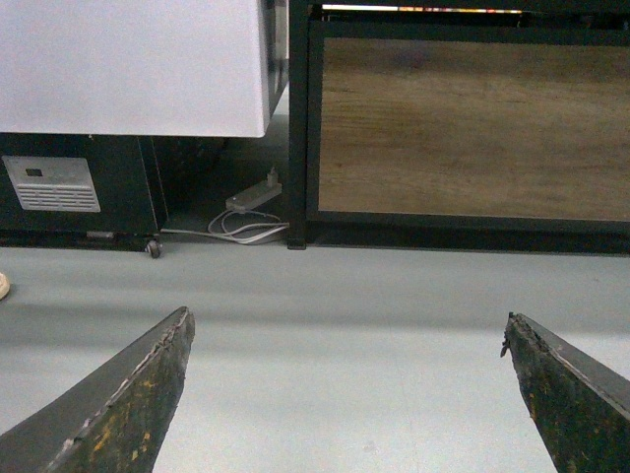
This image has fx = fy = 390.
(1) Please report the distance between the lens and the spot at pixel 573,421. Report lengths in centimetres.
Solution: Roughly 7.7 centimetres.
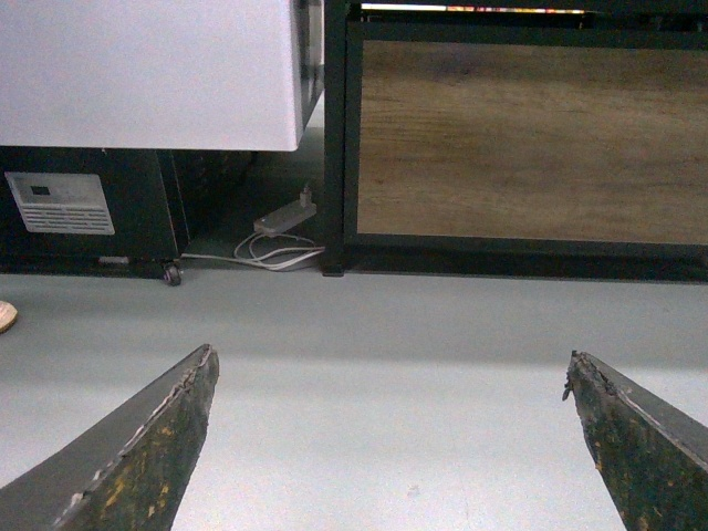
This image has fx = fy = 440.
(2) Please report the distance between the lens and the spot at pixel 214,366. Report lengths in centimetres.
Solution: Roughly 9.9 centimetres.
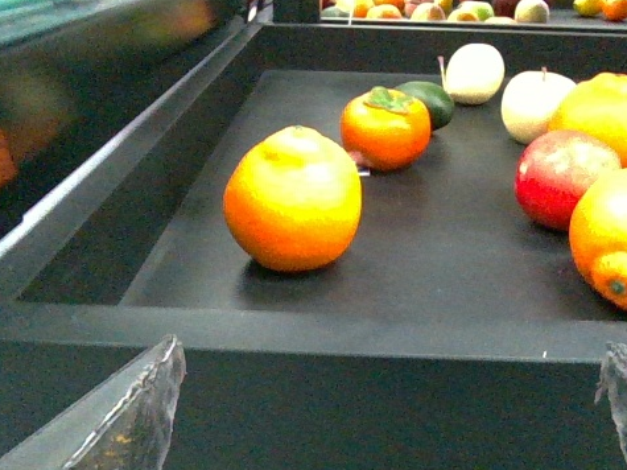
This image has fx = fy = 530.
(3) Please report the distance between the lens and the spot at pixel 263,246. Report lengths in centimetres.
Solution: Roughly 32.8 centimetres.
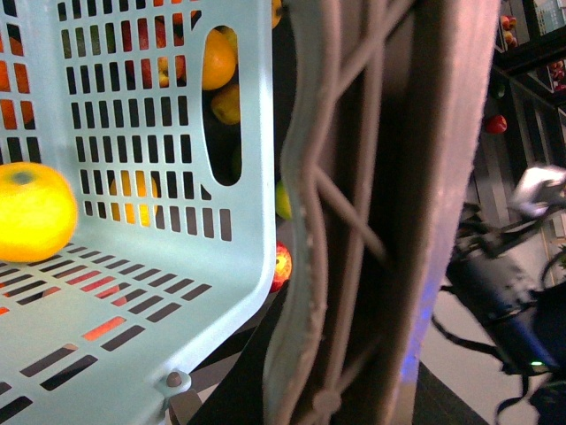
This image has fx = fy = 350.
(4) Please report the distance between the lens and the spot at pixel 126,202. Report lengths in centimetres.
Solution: Roughly 27.6 centimetres.
